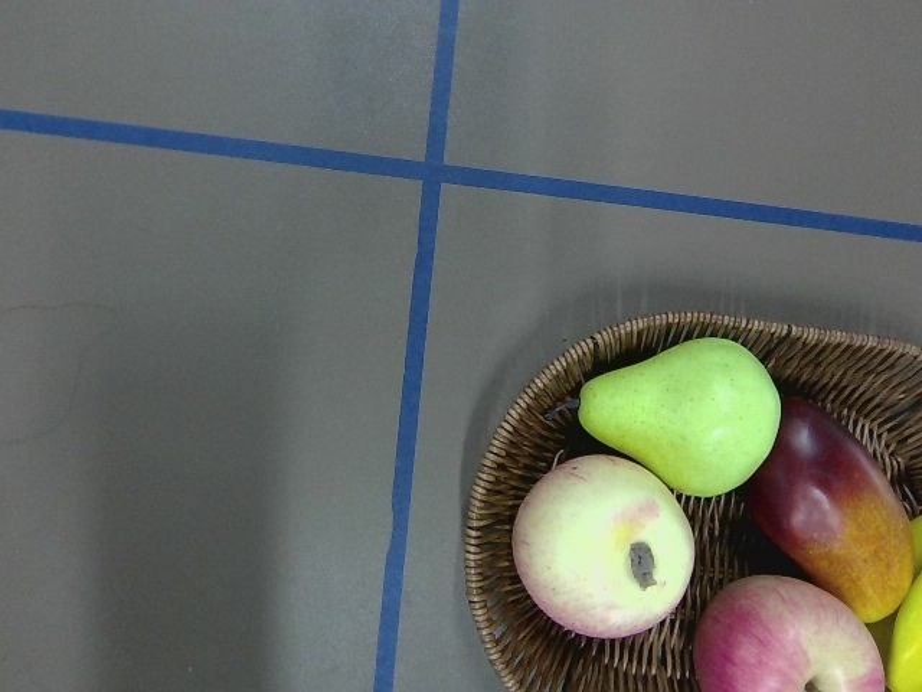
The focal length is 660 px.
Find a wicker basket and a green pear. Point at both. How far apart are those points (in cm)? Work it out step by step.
Wicker basket: pixel (862, 378), depth ≈ 34.8 cm
Green pear: pixel (693, 411), depth ≈ 30.3 cm
Difference in the image plane ≈ 10.5 cm
Depth difference = 34.8 − 30.3 = 4.5 cm
Total distance = √(difference in the image plane² + depth difference²) = √(10.5² + 4.5²) = 11.4 cm
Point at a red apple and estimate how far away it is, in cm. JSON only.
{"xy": [772, 633], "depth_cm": 29.5}
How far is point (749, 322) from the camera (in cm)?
33.2
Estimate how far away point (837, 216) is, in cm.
38.7
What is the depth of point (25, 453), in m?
0.33
